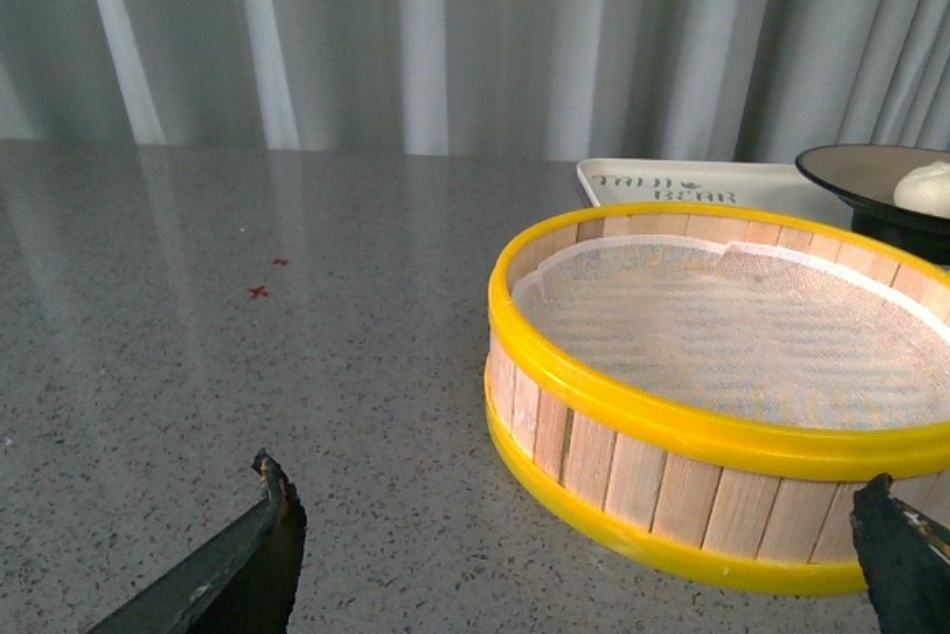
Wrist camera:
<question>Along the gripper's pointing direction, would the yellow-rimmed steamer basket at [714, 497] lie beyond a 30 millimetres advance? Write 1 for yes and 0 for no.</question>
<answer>1</answer>
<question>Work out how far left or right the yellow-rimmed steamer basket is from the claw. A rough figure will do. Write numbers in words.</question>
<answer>right: fifty-five millimetres</answer>
